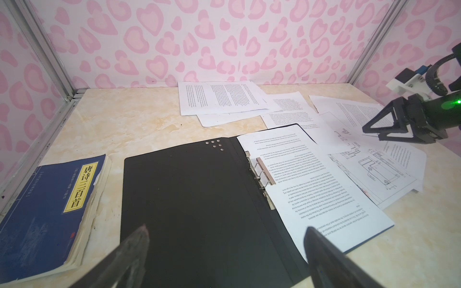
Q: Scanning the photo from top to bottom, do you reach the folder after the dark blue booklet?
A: no
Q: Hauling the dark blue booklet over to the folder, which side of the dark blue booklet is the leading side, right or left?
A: right
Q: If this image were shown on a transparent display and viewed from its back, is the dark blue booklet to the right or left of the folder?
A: right
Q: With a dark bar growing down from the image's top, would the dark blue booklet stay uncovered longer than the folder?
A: yes
